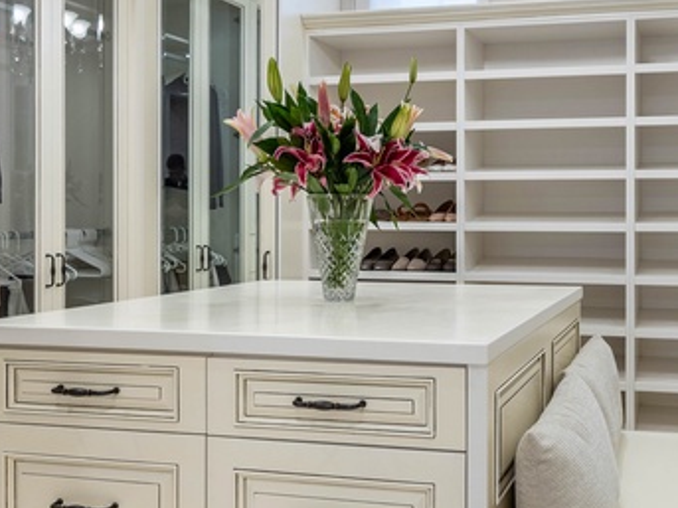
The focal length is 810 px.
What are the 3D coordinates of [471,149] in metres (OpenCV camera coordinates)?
(0.62, -0.49, 3.69)

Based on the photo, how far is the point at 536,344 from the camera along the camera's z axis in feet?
5.73

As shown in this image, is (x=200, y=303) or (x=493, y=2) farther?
(x=493, y=2)

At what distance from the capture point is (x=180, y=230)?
13.3 ft

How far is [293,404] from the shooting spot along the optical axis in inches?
58.8

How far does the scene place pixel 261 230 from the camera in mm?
3932

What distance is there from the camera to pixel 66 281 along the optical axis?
12.2 ft

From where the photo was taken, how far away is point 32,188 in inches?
141

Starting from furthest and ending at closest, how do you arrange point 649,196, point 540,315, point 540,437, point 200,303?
point 649,196 > point 200,303 > point 540,315 > point 540,437

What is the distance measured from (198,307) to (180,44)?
7.72 ft

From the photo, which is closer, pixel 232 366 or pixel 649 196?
pixel 232 366

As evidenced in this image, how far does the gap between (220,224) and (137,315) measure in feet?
7.19

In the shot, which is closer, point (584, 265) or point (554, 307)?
point (554, 307)

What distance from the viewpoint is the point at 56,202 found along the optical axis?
12.0 feet

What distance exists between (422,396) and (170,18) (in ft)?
10.2

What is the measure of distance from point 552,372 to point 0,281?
2.34 metres

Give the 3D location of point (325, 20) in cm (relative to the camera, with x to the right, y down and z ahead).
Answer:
(-4, -110, 385)

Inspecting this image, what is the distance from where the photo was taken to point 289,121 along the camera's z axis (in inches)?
76.7

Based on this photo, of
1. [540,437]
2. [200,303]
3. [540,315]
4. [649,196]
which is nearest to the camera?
[540,437]

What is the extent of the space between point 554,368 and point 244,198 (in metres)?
2.31

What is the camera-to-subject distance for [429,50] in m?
3.90

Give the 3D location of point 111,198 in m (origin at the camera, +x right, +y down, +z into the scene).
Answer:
(-0.98, -0.26, 3.97)

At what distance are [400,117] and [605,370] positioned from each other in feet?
2.79
